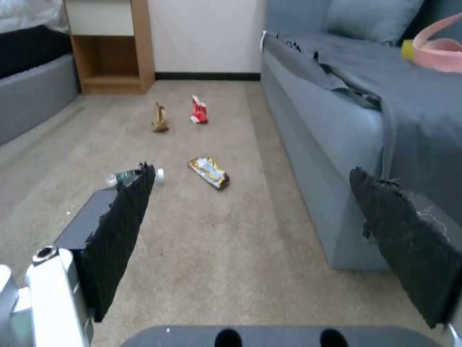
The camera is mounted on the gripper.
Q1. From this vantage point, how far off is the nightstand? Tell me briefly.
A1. Somewhere near 137.8 centimeters.

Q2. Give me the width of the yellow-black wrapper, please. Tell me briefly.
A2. Approximately 7.1 centimeters.

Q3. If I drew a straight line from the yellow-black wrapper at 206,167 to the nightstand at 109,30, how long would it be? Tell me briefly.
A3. roughly 102.4 centimeters

